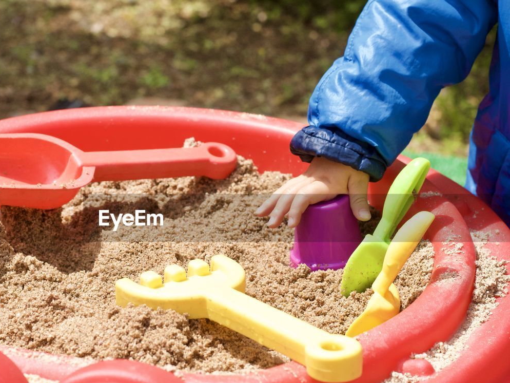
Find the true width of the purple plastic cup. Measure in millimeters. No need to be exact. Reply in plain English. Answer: Probably around 73 millimetres.
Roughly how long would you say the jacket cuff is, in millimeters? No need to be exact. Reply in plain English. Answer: Around 83 millimetres long.
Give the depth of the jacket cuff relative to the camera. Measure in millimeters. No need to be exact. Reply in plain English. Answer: Around 946 millimetres.
